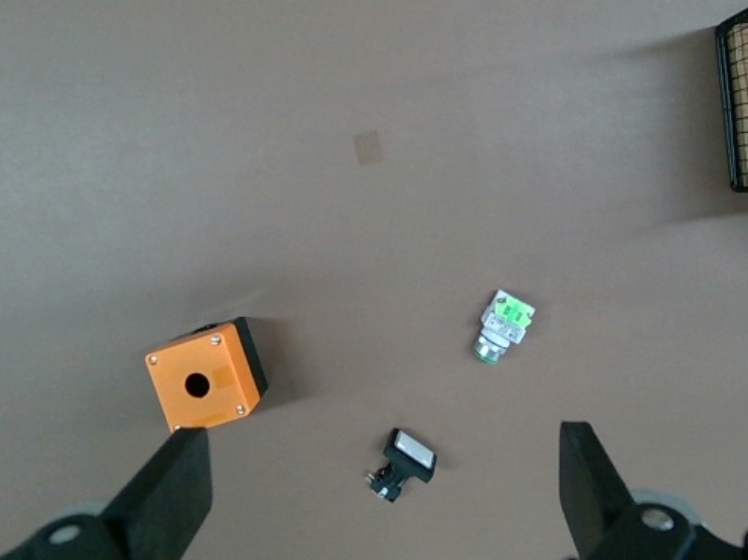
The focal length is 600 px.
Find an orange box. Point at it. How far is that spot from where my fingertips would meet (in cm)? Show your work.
Where the fingertips would meet: pixel (388, 437), depth ~ 16.4 cm
Orange box: pixel (208, 374), depth ~ 50.8 cm
Ahead = object depth - fingertip depth = 50.8 - 16.4 = 34.4 cm
Right of the fingertips ~ -17.6 cm
Down from the fingertips ~ 7.6 cm
Distance = sqrt(ahead**2 + right**2 + down**2) = sqrt(34.4**2 + (-17.6)**2 + 7.6**2) = 39.4 cm
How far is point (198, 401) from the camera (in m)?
0.51
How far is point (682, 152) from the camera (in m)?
0.56
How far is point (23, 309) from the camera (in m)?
0.57
